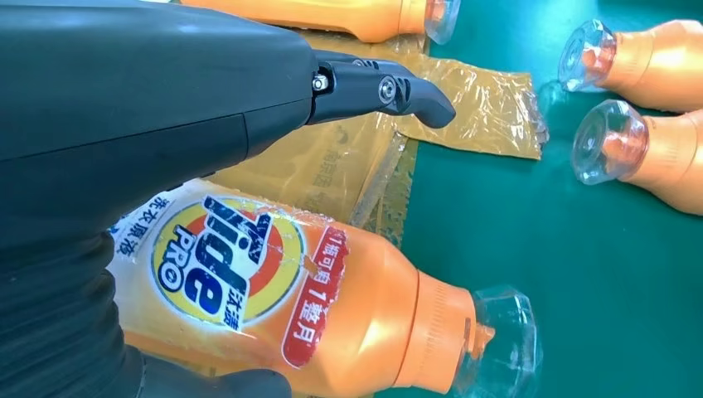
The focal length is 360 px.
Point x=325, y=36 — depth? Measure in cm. 37.3 cm.
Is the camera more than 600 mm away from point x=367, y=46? no
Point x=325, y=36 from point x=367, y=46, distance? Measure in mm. Close to 46 mm.
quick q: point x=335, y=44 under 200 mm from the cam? no
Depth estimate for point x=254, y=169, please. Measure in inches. The camera is 10.7 in from point x=254, y=169.
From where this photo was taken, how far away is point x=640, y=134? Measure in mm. Somewhere near 230 mm.
